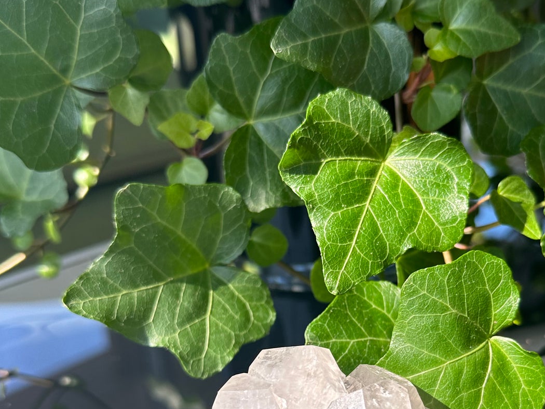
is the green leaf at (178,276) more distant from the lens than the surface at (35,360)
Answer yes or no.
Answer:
No.
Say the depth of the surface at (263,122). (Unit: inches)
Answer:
Estimated at 9.9 inches.
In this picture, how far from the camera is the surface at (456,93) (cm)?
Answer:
It's about 25.1 centimeters away.
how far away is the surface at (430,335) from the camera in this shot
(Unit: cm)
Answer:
It's about 22.3 centimeters away.
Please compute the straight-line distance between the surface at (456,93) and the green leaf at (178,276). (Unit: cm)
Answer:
About 7.9 centimeters apart.
